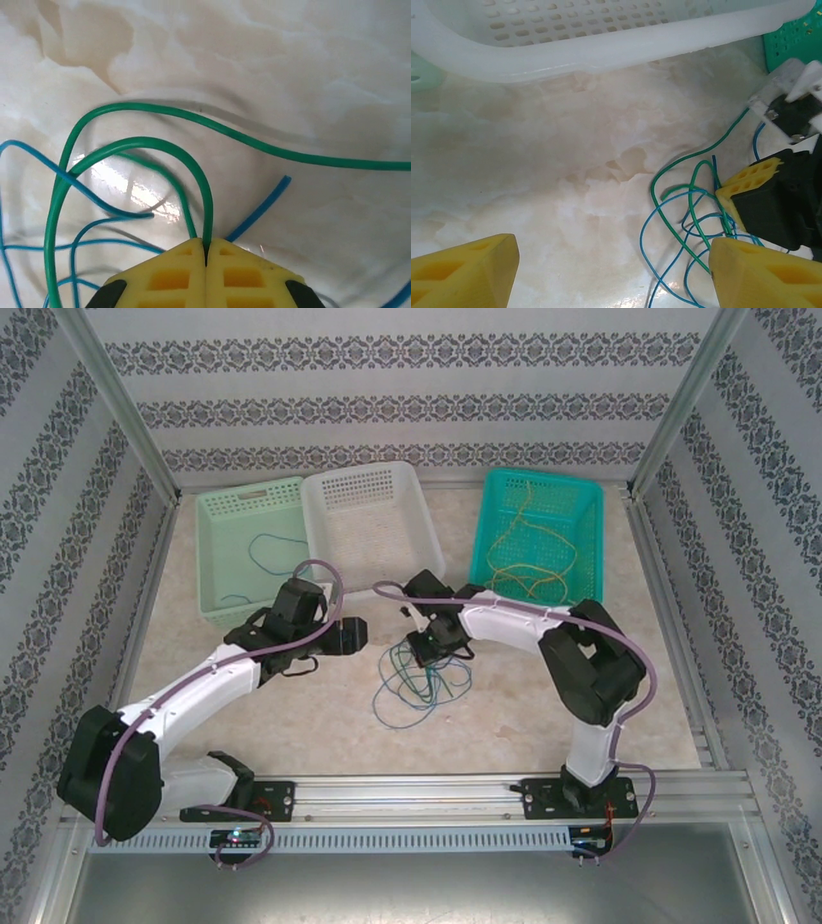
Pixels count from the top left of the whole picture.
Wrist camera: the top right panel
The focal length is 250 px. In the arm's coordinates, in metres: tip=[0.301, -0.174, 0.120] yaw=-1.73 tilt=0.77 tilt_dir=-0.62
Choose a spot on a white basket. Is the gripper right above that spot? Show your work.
White basket: at (603, 45)
Where the gripper would land: (557, 229)
Gap right in the picture ≈ -0.005 m (measured in the arm's xy plane; from this camera angle, the point appears right of the landing spot)
Gap up in the picture ≈ 0.084 m
Picture right, in the arm's axes = (cos(yaw), sin(yaw)) = (cos(-1.73), sin(-1.73)) = (-0.159, -0.987)
Picture up, in the arm's axes = (-sin(yaw), cos(yaw)) = (0.987, -0.159)
Move = gap right × picture right + gap up × picture up = -0.005 × (-0.159, -0.987) + 0.084 × (0.987, -0.159) = (0.084, -0.008) m
Goal = tip + move = (0.301, -0.174) + (0.084, -0.008) = (0.385, -0.182) m
Distance to move = √(0.084² + (-0.008)²) = 0.084 m
Lined up (within 0.02 m)? 0.084 ≥ 0.02, so no
